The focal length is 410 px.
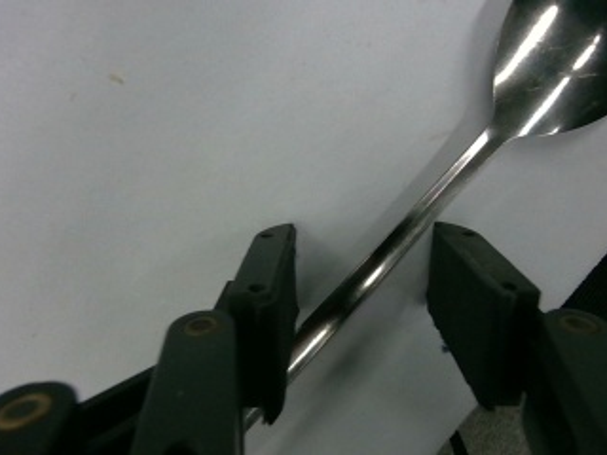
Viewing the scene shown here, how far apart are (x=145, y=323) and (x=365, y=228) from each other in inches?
2.58

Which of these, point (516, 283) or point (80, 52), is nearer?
point (516, 283)

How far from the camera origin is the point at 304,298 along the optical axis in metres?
0.11

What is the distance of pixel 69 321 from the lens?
11.7cm

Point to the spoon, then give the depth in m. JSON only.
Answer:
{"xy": [459, 181], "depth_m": 0.103}

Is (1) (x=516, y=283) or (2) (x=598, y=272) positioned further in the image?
(2) (x=598, y=272)

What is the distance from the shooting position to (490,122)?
100 millimetres

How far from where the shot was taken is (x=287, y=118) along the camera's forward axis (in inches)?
4.08

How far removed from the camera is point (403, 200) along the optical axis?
0.10m

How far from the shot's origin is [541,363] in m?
0.06

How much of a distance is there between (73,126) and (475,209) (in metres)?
0.10

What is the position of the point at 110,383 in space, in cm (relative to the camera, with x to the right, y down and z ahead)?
(-5.4, 4.4, 11.9)

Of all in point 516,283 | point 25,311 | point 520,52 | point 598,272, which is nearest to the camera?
point 516,283

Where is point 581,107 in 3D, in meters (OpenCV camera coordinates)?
(0.067, -0.029, 0.094)

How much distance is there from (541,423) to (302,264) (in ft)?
0.21

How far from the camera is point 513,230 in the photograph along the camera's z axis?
0.10 m

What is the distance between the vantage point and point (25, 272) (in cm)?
11.6

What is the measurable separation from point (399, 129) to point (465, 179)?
21 mm
